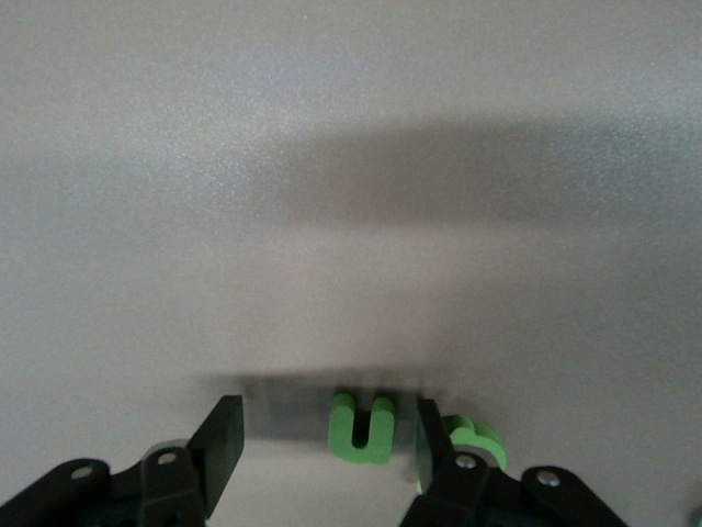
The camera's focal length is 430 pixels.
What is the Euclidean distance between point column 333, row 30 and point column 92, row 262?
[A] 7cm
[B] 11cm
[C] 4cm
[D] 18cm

[B] 11cm

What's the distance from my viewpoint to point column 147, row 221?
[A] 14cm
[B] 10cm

[A] 14cm

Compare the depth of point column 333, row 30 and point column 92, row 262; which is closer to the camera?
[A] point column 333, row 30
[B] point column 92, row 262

[A] point column 333, row 30

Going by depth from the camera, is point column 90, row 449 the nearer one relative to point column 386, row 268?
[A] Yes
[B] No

[B] No

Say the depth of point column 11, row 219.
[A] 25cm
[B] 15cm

[B] 15cm

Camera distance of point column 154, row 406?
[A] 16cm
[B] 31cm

[A] 16cm

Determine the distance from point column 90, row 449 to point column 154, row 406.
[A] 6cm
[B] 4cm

[B] 4cm

